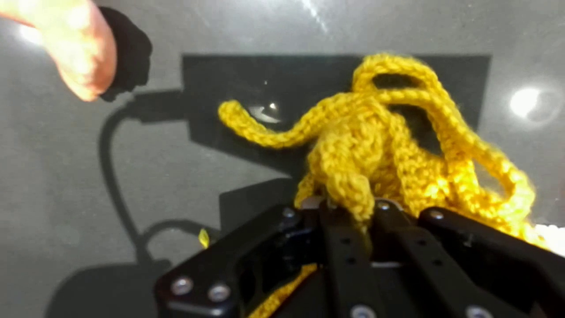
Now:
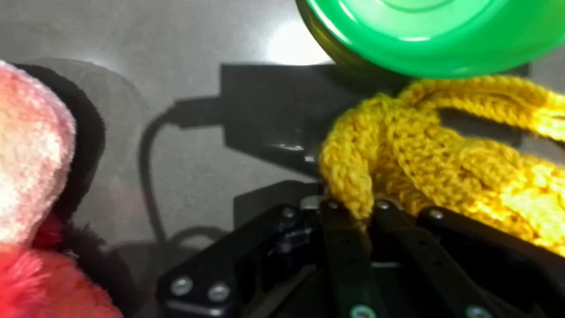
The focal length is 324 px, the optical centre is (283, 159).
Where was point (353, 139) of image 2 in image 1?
moved
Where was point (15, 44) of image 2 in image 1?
out of view
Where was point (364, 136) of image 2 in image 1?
moved
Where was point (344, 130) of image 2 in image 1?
moved
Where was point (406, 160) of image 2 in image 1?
moved
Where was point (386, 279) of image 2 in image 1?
on the gripper
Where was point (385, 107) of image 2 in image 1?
moved
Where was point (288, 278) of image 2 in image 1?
on the gripper
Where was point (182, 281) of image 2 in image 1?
on the gripper
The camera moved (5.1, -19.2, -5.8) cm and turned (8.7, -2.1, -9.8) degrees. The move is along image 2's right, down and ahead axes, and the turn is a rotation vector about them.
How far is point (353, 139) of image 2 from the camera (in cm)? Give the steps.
In image 1: it moved, so can't triangulate
Estimated depth ~ 14.6 cm
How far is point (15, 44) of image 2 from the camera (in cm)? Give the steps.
In image 1: out of view, so can't triangulate
Estimated depth ~ 17.3 cm
